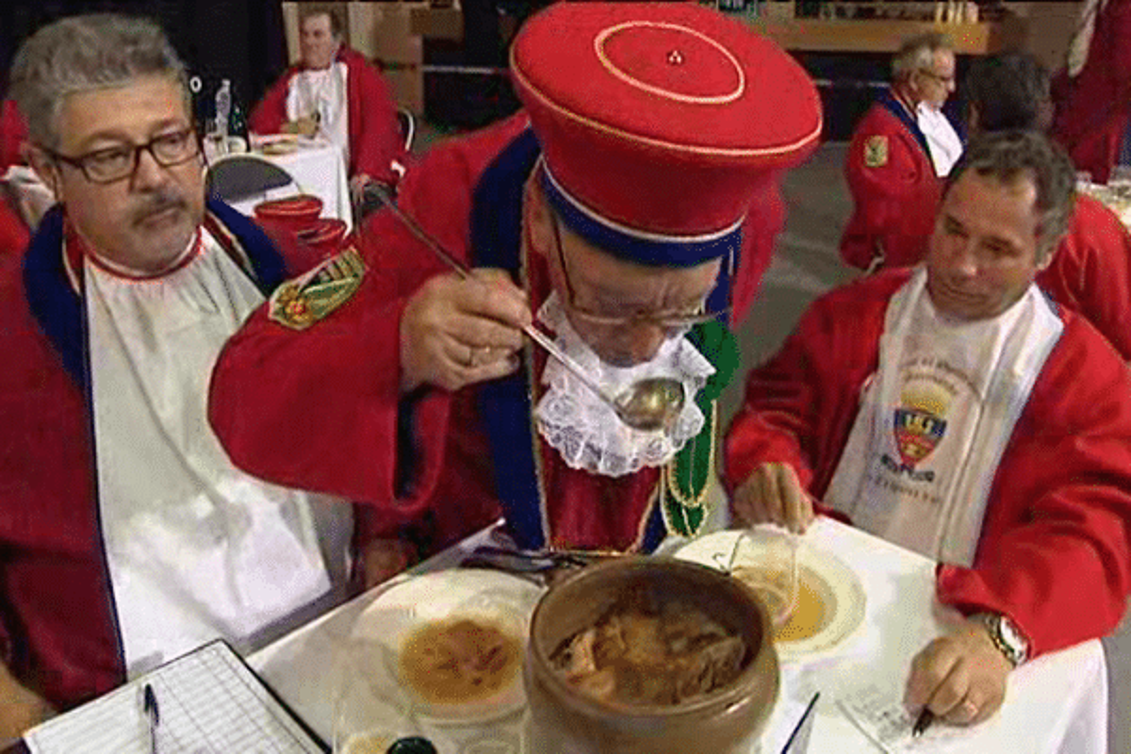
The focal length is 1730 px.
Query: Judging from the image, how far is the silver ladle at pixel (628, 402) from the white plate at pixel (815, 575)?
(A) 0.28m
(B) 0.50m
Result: A
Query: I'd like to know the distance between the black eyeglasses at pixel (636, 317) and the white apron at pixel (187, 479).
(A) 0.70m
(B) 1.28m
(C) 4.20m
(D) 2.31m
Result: A
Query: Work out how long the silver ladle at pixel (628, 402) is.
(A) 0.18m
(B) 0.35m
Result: B
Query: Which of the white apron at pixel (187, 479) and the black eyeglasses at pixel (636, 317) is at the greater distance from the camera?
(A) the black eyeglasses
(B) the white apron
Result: B
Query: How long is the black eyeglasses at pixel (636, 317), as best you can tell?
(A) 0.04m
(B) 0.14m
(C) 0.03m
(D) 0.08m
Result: B
